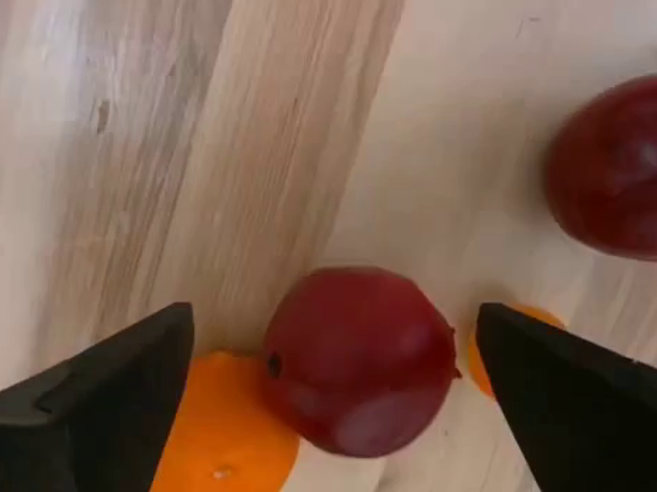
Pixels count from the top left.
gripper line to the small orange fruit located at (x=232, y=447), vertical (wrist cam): Down: 0.028 metres.
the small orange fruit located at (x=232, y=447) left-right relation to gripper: Left.
